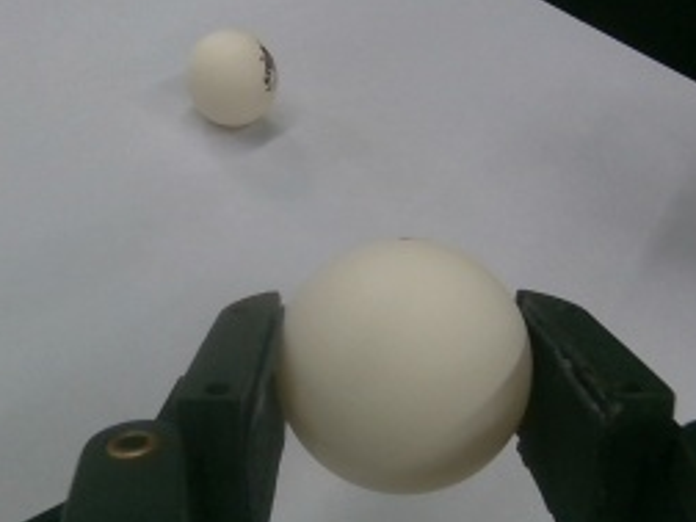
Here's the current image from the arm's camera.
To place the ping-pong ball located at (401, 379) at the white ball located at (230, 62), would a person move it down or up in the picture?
up
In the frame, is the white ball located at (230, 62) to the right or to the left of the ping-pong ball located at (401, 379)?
left
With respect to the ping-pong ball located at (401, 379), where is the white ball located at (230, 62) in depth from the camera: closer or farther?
farther
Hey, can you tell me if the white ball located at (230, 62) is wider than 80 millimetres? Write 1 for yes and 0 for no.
0
